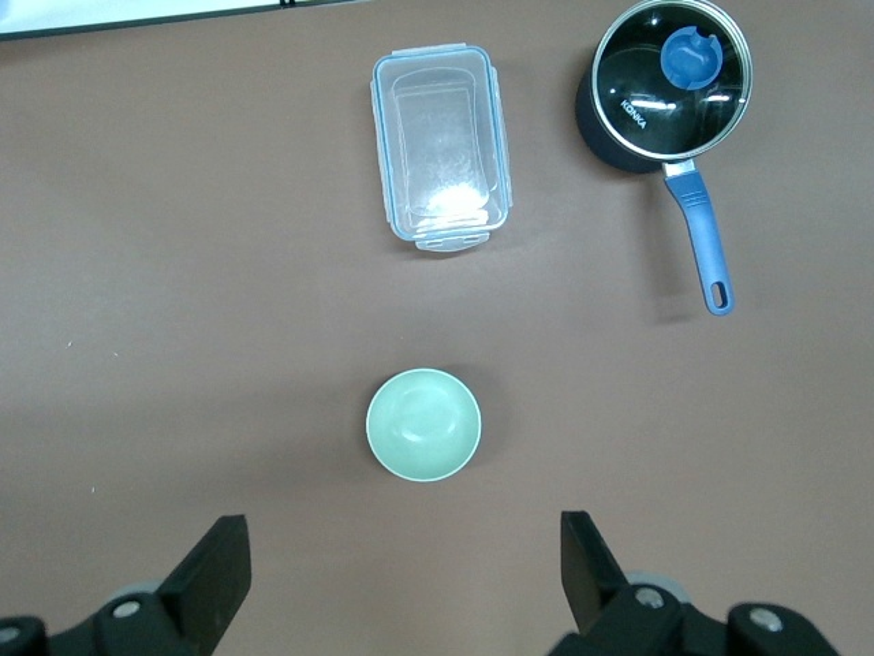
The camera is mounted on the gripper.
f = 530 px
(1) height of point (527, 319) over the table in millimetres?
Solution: 0 millimetres
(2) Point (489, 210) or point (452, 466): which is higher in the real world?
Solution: point (489, 210)
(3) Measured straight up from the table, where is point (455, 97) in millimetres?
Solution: 51 millimetres
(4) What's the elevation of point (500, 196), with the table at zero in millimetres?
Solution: 58 millimetres
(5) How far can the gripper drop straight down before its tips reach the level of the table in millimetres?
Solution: 498 millimetres
